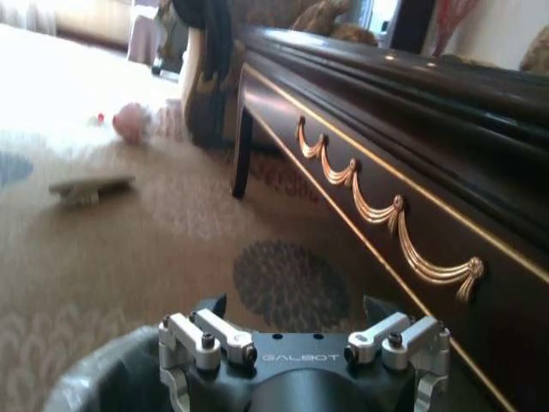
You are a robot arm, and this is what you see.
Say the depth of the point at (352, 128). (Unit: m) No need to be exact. 0.46
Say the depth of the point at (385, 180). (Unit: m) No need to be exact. 0.39
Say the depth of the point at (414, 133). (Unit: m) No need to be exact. 0.34
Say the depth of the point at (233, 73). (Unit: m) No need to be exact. 1.48
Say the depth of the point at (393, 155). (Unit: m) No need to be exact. 0.38
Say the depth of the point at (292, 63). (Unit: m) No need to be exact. 0.67
